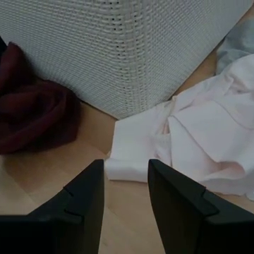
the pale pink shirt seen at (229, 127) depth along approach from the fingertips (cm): 10
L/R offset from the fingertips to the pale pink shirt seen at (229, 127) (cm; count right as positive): +11
